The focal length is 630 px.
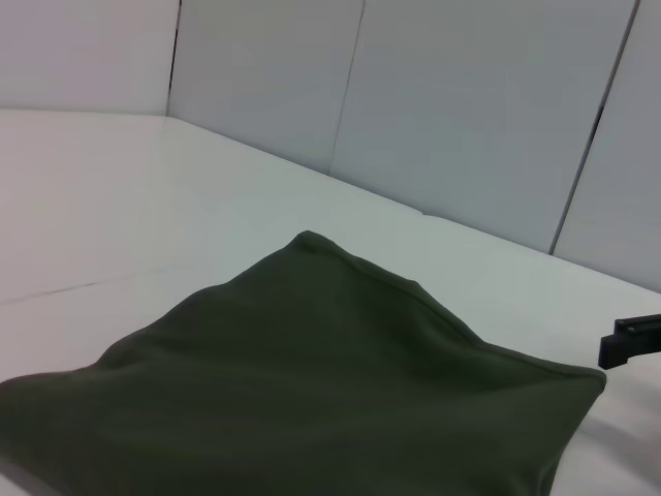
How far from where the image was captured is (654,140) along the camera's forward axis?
0.780 meters

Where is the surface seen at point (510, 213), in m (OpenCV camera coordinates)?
(0.263, -0.055, 0.889)

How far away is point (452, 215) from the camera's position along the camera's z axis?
937 mm

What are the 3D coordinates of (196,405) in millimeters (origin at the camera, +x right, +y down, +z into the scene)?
(-71, 85, 352)

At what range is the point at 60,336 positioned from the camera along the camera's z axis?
397mm

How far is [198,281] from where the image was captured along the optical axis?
1.710ft

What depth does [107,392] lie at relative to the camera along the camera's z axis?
0.346 meters

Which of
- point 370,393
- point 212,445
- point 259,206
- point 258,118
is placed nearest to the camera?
point 212,445

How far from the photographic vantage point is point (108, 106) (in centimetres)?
111.0

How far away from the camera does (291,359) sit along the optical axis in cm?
42.4

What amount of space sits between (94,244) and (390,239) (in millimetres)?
358

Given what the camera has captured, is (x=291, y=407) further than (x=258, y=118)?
No

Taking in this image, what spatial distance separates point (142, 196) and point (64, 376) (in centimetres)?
38.2

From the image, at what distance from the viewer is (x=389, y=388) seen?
41.6 centimetres

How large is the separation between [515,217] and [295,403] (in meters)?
0.603

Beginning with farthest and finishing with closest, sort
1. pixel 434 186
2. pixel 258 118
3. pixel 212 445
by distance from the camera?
pixel 258 118 > pixel 434 186 > pixel 212 445

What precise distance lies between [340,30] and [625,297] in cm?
57.5

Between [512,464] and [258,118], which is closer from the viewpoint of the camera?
[512,464]

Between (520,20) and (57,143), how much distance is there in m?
0.639

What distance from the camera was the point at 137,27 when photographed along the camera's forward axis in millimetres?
1099

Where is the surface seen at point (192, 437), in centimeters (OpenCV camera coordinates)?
(-6.7, 9.5, 32.4)

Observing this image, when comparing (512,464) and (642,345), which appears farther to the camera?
(642,345)

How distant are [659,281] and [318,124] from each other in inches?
21.87
